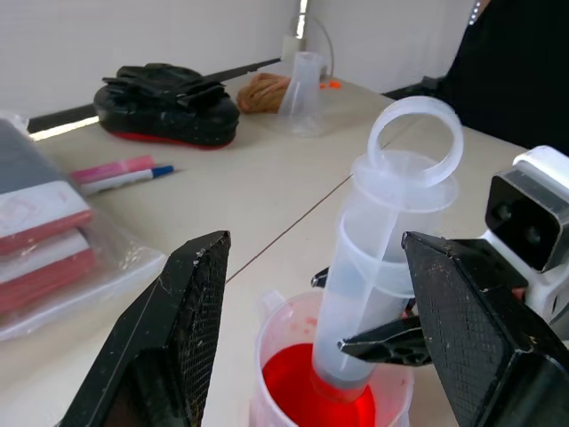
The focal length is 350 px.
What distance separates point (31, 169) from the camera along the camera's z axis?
353 mm

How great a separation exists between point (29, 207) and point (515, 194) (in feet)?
1.168

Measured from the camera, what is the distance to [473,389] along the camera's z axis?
0.066 meters

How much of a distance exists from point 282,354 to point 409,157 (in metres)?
0.168

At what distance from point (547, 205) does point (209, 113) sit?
45.8cm

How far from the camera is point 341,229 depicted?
0.147 m

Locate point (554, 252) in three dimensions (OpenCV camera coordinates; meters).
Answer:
(0.120, 0.017, 0.153)

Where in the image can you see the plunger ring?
[417, 143]

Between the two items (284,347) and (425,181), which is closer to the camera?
(425,181)

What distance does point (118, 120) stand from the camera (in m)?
0.507

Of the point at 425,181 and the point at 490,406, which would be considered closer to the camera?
the point at 490,406

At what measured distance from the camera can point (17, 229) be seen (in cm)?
28.0

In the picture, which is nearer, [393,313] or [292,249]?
[393,313]

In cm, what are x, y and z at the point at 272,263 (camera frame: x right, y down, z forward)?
(-1.2, 5.4, 38.6)

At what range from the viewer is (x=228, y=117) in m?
0.540

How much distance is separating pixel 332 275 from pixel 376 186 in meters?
0.051

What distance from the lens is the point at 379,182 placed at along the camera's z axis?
0.131 meters

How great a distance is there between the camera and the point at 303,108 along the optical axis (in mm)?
603
